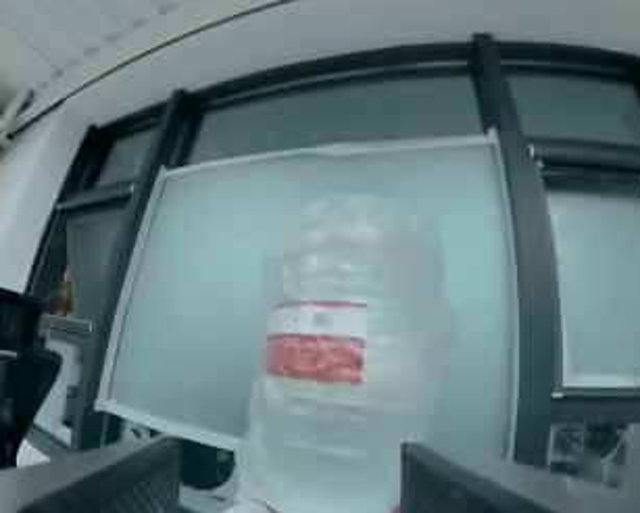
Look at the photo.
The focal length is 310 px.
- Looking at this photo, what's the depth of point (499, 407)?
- 0.80 m
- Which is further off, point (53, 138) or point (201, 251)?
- point (53, 138)
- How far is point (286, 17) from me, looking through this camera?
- 1.29 m
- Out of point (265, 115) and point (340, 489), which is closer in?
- point (340, 489)
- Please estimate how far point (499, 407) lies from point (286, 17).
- 1.75 m
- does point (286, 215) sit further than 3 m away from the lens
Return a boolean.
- false
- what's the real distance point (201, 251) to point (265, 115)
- 0.84 m
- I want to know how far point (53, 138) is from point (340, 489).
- 2.50 m
